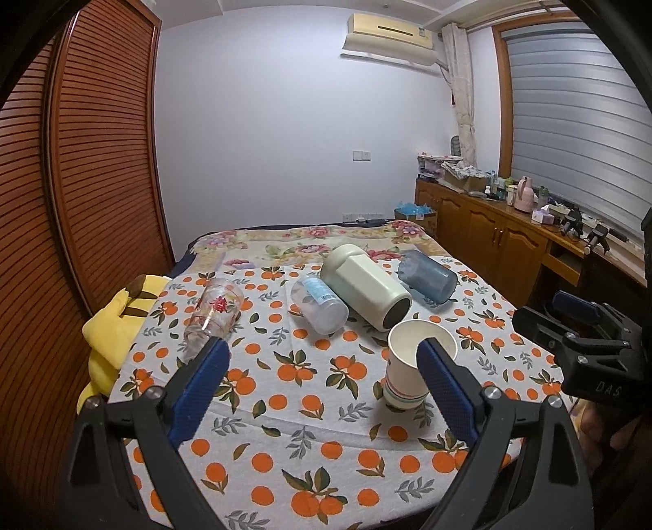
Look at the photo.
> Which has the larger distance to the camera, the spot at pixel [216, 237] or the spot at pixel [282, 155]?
the spot at pixel [282, 155]
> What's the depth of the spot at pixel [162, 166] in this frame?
approx. 5.9 ft
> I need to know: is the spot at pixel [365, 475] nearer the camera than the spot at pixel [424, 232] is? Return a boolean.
true
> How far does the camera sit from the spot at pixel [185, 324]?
approx. 1.2 ft
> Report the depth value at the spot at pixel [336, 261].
approx. 1.3 ft
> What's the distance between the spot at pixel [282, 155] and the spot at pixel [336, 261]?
approx. 6.4 ft
